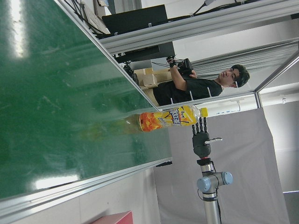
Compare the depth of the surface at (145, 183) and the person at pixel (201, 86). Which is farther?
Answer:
person at pixel (201, 86)
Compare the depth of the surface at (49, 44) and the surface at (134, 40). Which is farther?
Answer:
surface at (134, 40)
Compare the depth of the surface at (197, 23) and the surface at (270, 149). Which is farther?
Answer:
surface at (270, 149)
